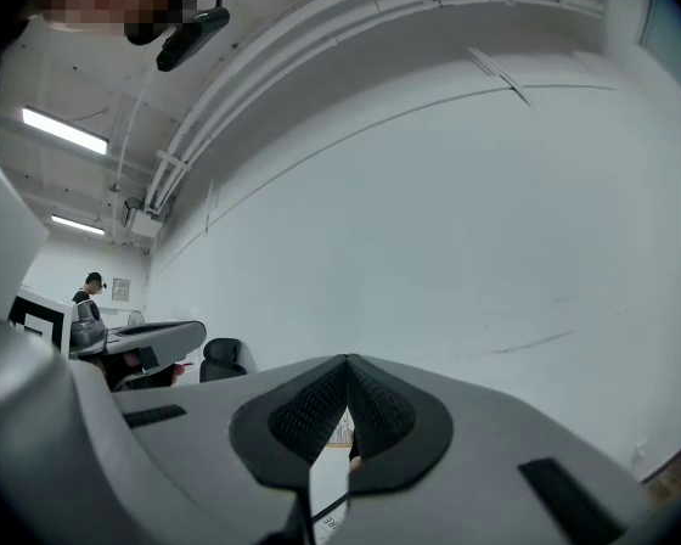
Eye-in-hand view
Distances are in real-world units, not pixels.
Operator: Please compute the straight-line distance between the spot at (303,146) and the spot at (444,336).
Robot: 52.0 inches
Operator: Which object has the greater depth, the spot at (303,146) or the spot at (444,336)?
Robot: the spot at (303,146)
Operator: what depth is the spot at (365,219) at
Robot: 29.8 inches
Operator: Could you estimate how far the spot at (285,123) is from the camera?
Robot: 50.2 inches
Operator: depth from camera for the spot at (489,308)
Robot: 19.1 inches
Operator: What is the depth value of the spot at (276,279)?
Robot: 38.0 inches
